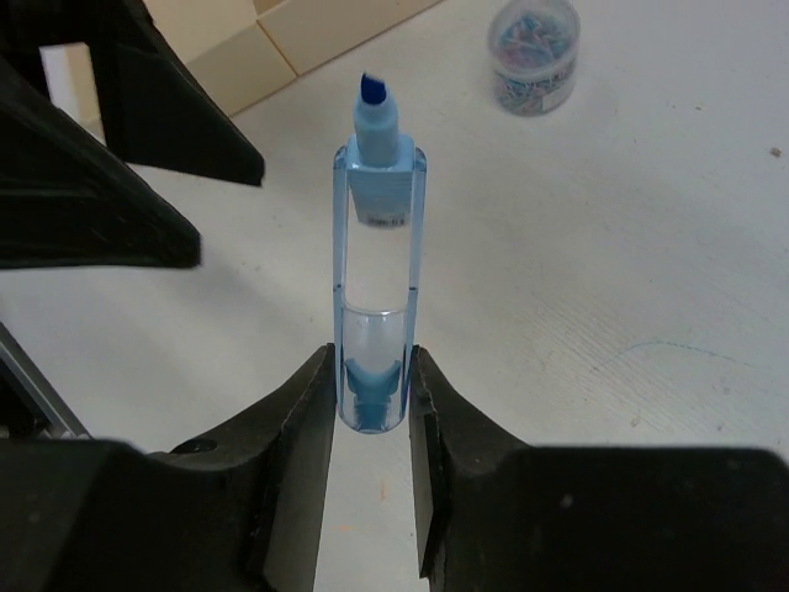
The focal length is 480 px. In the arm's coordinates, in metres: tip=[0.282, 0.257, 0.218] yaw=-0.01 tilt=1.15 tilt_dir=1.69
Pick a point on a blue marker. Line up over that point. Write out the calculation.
Blue marker: at (377, 233)
Where the gripper would land: (374, 356)
Error right in the image ≈ 0.008 m
Error up in the image ≈ 0.032 m
Image right, in the arm's axes = (cos(yaw), sin(yaw)) = (cos(-0.01), sin(-0.01)) = (1.000, -0.010)
Image up, in the arm's axes = (-sin(yaw), cos(yaw)) = (0.010, 1.000)
Move = error right × image right + error up × image up = 0.008 × (1.000, -0.010) + 0.032 × (0.010, 1.000) = (0.008, 0.032) m
Target = tip + move = (0.282, 0.257) + (0.008, 0.032) = (0.290, 0.289) m
Distance to move = √(0.008² + 0.032²) = 0.033 m
Lined up before the move (within 0.02 m)? 0.033 ≥ 0.02, so no
